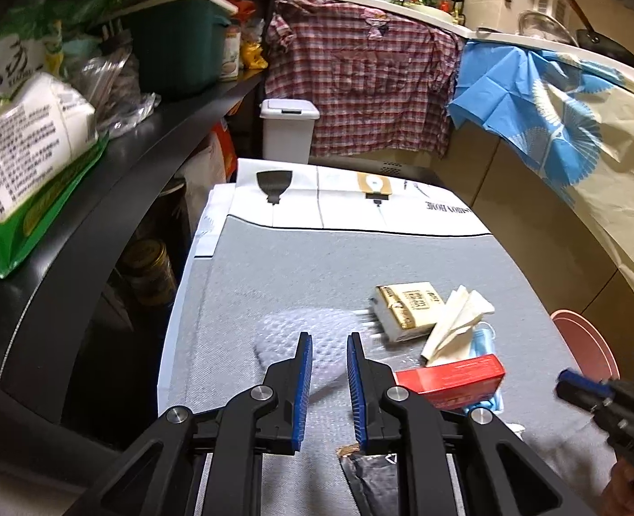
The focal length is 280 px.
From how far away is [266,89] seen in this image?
91.6cm

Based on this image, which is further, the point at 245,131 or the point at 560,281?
the point at 245,131

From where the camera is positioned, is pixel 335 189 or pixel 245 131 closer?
pixel 335 189

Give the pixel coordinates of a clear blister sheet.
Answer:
(317, 343)

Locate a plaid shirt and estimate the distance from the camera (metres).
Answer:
[367, 99], 0.973 metres

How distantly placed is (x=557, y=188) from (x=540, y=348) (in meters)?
0.49

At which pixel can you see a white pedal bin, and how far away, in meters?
[288, 127], 0.831 meters

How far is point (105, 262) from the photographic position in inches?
4.72

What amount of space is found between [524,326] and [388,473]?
9.96 inches

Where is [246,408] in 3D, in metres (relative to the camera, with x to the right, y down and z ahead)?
(-0.021, 0.043, 0.070)

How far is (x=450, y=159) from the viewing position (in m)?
1.06

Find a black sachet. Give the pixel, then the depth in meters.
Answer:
[375, 491], 0.142 meters

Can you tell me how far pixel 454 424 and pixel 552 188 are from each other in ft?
2.45

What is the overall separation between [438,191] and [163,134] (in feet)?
1.49

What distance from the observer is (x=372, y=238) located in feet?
1.20

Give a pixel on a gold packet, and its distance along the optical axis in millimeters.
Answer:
[404,309], 239 millimeters

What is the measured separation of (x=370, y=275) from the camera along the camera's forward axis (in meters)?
0.31

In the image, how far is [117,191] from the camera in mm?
132

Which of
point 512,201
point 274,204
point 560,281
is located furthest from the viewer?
point 512,201

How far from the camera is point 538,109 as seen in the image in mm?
487

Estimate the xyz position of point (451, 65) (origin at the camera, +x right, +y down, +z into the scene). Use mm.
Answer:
(532, -796, 829)

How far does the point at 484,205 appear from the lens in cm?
85.6

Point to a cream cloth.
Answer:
(622,167)
